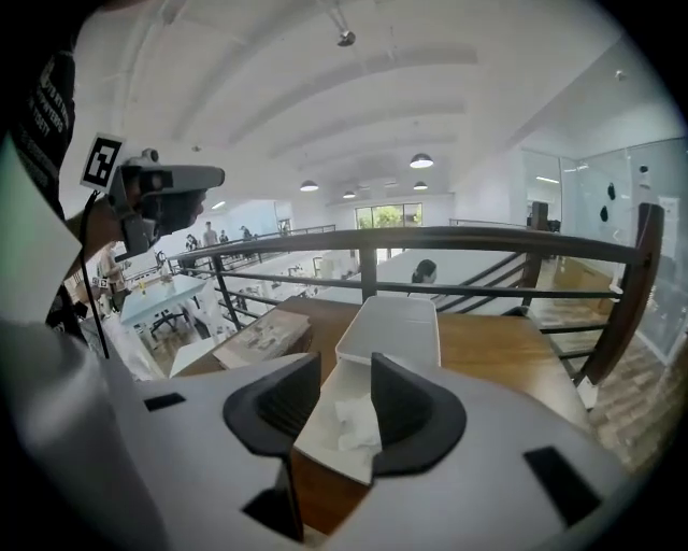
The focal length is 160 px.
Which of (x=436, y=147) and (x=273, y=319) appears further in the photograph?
(x=436, y=147)

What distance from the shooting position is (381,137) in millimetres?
3932

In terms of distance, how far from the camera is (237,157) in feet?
12.840

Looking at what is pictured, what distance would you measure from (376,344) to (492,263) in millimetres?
2169

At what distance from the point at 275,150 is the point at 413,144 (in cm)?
438.9

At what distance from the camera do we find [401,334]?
338 millimetres

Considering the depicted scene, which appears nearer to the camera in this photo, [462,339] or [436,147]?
[462,339]

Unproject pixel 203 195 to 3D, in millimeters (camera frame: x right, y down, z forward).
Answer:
(-195, -108, 167)

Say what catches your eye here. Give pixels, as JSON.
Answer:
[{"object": "paper", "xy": [355, 422]}]

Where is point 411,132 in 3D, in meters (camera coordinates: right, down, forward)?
(1.895, -4.084, 3.627)

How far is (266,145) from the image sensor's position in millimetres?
3770

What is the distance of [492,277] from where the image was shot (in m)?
1.624

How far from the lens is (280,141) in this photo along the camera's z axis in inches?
145.99

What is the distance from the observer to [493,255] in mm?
1581

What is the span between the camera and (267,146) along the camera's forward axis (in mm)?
3828

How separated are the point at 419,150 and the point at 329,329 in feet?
21.466

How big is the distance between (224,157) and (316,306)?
6.042 m

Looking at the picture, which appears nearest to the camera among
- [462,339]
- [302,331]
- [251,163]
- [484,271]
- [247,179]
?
[462,339]
